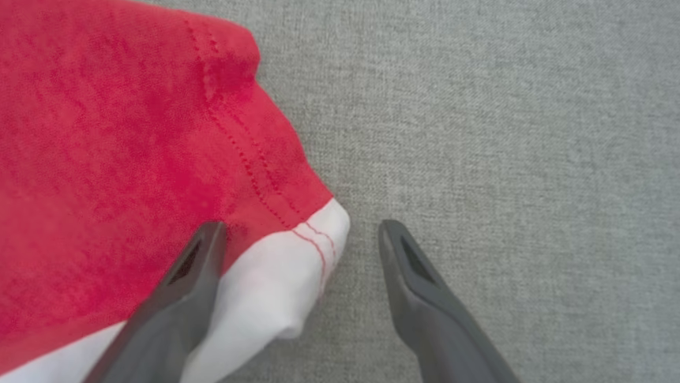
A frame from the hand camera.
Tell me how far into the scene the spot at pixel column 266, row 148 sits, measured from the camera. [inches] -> Approx. 4.2 inches
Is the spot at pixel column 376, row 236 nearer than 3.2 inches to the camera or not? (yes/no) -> No
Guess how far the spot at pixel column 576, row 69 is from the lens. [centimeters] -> Approx. 14.0 centimeters
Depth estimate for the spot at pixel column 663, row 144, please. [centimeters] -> Approx. 13.5 centimeters
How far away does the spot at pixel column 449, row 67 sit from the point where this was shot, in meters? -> Approx. 0.133 meters
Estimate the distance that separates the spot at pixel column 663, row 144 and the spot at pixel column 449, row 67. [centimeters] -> Approx. 7.7 centimeters
